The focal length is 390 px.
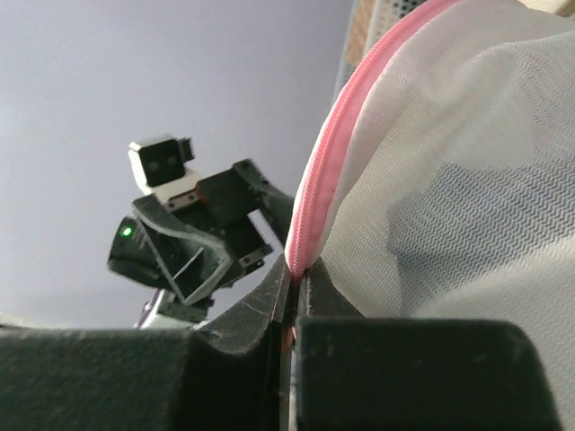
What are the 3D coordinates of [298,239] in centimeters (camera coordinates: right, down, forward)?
(0.4, 0.7, 11.9)

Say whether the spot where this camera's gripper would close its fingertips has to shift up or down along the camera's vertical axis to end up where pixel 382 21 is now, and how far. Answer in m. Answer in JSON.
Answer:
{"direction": "up", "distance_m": 0.287}

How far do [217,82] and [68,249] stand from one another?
50.5 centimetres

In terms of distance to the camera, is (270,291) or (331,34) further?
(331,34)

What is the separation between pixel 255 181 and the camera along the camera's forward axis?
0.377m

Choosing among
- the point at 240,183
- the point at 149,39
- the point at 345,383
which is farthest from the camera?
the point at 149,39

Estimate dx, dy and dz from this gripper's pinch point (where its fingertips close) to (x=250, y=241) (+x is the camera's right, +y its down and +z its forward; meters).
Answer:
(-0.041, 0.006, 0.227)

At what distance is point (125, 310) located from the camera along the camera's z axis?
0.935 m

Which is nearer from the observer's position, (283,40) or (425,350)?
(425,350)

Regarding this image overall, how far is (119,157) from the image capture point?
86.3 centimetres

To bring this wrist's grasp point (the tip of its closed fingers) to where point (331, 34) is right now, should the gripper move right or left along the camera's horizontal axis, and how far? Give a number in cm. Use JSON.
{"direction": "right", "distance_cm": 8.6}

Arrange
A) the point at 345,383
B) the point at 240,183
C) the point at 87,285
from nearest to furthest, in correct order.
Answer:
the point at 345,383 < the point at 240,183 < the point at 87,285

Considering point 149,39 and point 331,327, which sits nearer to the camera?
point 331,327

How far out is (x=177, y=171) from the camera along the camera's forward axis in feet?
1.278

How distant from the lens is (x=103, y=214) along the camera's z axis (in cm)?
89.2

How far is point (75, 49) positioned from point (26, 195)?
335 mm

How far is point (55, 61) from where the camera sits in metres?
0.829

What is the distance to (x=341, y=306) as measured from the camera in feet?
0.295

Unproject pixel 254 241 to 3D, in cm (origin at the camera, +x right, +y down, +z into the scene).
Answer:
(-3.1, 2.5, 37.8)

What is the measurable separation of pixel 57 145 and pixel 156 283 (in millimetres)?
603

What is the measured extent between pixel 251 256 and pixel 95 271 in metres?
0.687

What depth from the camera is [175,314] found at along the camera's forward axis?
19.39 inches

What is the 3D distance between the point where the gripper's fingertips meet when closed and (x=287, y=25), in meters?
0.774

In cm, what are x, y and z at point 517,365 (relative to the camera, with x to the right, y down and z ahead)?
(1.9, 1.2, 3.0)

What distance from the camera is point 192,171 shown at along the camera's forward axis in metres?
0.405

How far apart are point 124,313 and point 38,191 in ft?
1.084

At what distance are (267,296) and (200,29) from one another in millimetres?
829
